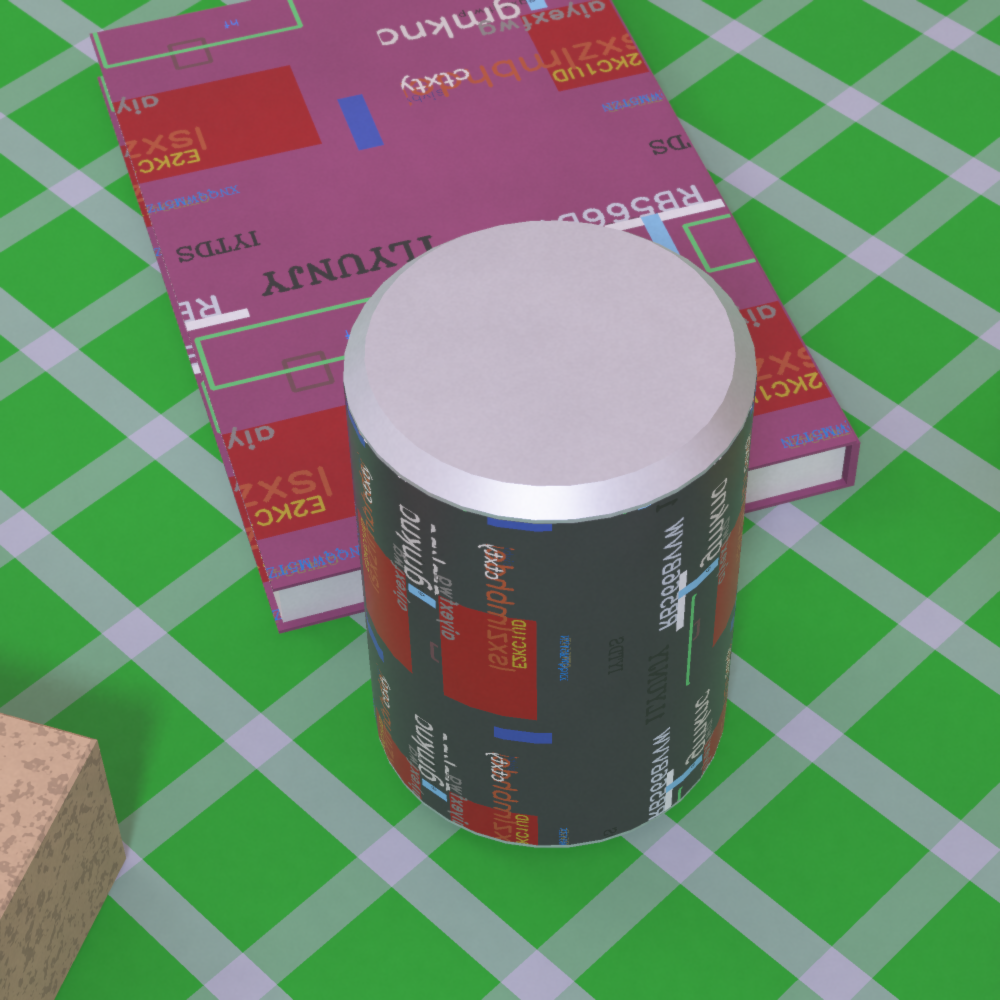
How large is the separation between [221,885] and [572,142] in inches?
8.66

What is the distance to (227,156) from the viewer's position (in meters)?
0.609

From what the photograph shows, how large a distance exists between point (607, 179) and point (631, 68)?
0.043 meters

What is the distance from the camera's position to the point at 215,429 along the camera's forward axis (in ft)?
1.863

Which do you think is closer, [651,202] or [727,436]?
[727,436]

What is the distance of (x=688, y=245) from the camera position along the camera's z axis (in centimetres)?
58.5

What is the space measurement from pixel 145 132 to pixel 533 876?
0.232 meters

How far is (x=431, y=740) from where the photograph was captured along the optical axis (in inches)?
18.67

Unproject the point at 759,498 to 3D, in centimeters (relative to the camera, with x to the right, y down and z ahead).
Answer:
(5.9, 0.0, 55.1)

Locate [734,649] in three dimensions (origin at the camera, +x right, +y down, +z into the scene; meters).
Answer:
(0.051, 0.032, 0.525)

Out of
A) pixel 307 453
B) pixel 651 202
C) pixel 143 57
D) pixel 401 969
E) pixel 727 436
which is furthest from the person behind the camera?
pixel 143 57

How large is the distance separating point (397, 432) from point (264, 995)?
12.3 centimetres

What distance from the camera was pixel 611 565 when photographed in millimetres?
422

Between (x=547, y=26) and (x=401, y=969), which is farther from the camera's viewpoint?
(x=547, y=26)

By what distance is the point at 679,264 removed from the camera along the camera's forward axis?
1.460 ft

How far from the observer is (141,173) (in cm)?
60.5

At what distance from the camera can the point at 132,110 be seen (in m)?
0.621

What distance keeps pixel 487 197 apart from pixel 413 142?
0.028m

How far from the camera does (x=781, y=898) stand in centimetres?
48.4

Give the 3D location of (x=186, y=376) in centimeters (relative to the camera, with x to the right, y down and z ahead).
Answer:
(-7.5, -3.0, 58.1)

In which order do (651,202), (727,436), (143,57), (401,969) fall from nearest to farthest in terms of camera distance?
(727,436)
(401,969)
(651,202)
(143,57)

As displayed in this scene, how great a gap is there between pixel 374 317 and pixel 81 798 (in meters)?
0.108
